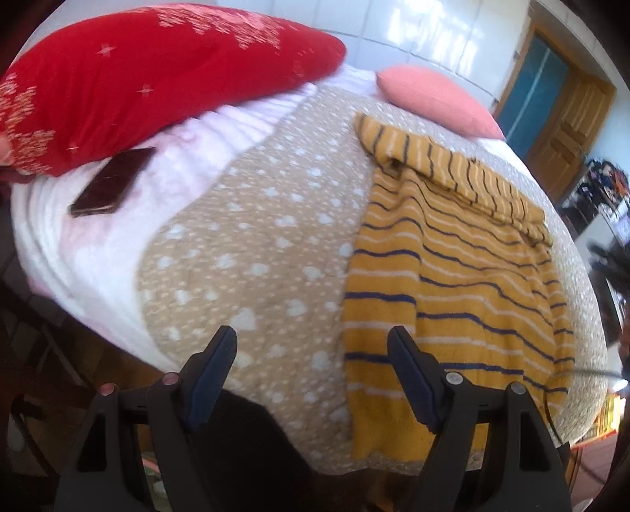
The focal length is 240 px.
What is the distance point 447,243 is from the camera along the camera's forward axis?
9.36 inches

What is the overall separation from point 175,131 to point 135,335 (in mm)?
321

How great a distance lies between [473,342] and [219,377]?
18.3 centimetres

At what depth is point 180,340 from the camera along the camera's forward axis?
0.162 metres

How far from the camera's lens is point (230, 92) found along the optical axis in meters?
0.334

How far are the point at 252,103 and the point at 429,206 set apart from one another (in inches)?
15.23

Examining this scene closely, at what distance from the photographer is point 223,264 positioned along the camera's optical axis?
17.8 centimetres

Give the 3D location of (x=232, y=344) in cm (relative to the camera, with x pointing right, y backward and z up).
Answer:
(-3.6, -10.1, -3.6)

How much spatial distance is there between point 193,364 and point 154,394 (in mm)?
20

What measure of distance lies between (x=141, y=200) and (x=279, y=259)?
0.170 metres

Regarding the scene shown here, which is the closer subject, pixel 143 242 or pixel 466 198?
pixel 143 242

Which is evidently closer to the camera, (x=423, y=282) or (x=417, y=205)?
(x=423, y=282)

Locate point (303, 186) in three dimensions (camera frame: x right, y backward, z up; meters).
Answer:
(-0.009, -0.250, 0.083)

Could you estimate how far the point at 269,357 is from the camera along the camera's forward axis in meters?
0.155

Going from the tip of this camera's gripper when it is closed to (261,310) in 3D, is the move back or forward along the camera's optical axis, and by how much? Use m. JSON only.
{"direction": "forward", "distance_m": 0.034}

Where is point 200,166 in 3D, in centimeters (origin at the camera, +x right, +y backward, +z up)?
(-13.8, -25.9, 12.0)

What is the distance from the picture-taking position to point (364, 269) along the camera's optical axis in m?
0.182

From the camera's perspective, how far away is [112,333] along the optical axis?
25.3 centimetres

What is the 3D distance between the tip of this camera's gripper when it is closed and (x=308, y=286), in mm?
52

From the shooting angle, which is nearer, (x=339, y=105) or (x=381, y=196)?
(x=381, y=196)

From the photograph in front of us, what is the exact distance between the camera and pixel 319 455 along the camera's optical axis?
162 mm

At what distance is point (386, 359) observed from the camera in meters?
0.137

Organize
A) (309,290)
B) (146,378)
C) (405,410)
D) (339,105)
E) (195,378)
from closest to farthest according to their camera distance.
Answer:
(195,378), (405,410), (309,290), (339,105), (146,378)

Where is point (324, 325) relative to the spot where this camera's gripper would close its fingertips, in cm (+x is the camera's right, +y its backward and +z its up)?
(0.9, -3.5, -0.8)

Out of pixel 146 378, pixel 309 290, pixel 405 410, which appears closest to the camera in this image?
pixel 405 410

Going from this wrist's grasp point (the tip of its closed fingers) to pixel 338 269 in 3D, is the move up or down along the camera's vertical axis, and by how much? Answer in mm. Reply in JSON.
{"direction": "up", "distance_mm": 31}

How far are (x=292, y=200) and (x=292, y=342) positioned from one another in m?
0.138
